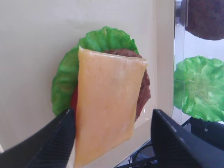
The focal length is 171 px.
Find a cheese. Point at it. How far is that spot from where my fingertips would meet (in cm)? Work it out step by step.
Where the fingertips would meet: at (113, 116), depth ≈ 12.1 cm
Cheese: at (106, 105), depth ≈ 13.1 cm
Ahead = object depth - fingertip depth = 13.1 - 12.1 = 1.0 cm
Right of the fingertips ≈ -0.5 cm
Down from the fingertips ≈ -0.6 cm
Distance = √(ahead² + right² + down²) = √(1.0² + (-0.5)² + (-0.6)²) = 1.3 cm
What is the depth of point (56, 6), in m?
0.155
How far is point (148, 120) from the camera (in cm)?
28.5
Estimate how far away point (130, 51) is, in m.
0.167
